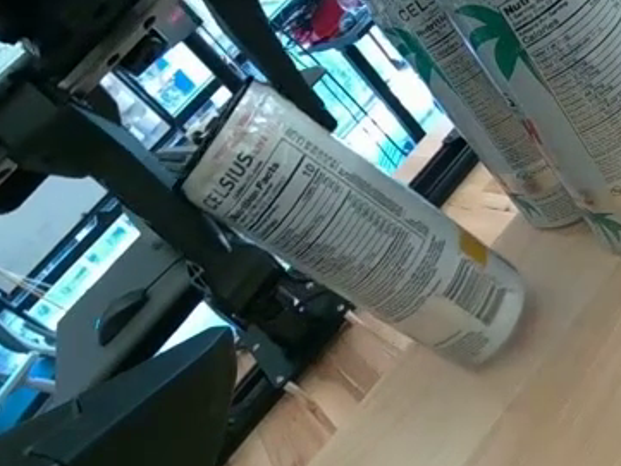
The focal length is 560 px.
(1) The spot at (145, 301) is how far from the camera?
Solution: 108.7 centimetres
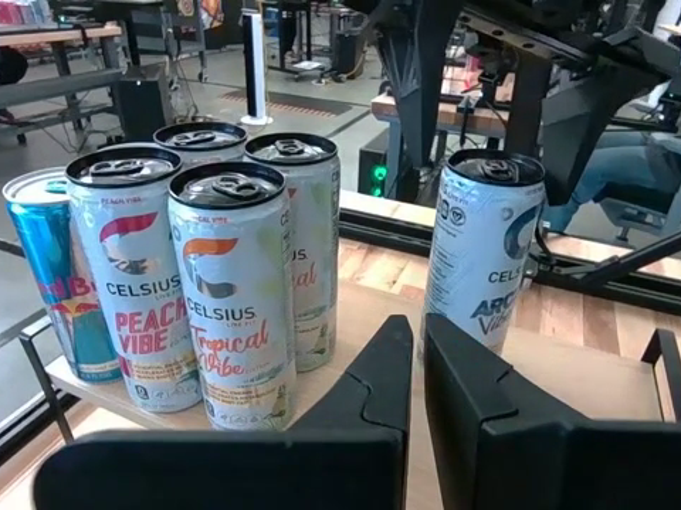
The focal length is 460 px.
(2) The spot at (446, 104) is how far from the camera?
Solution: 168.9 centimetres
